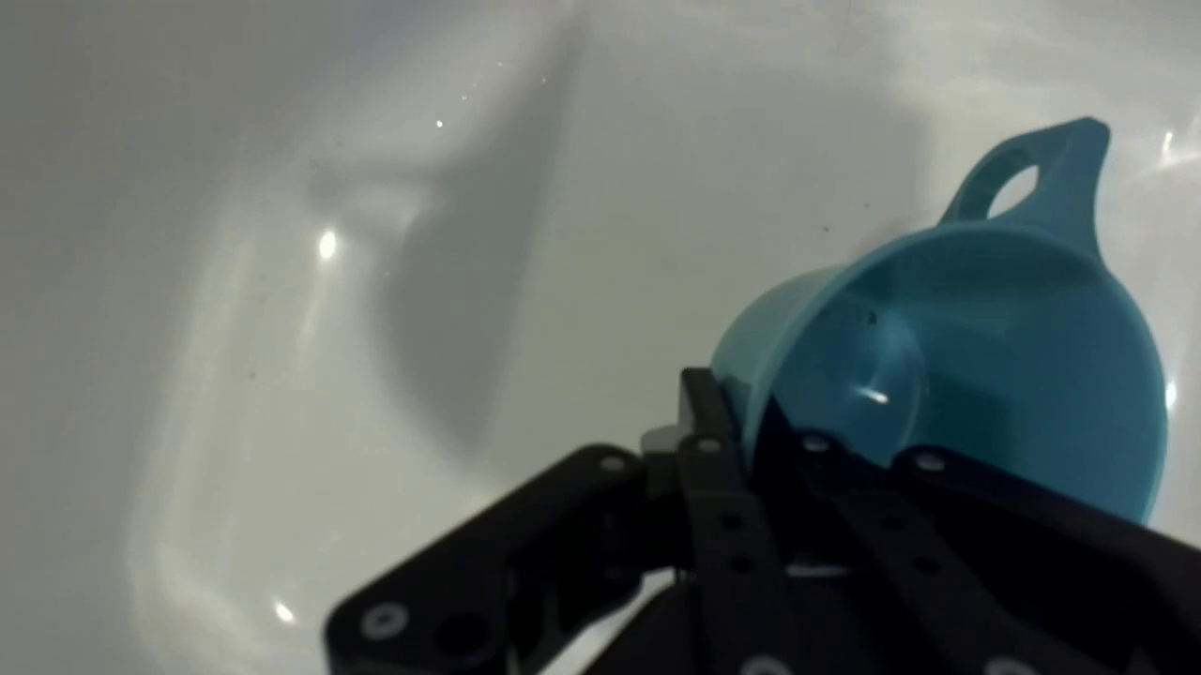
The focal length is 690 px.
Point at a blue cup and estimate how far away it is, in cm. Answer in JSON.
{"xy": [984, 347], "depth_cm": 18.5}
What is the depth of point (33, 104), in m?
0.242
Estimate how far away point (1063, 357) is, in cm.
16.8
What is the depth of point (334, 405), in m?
0.263
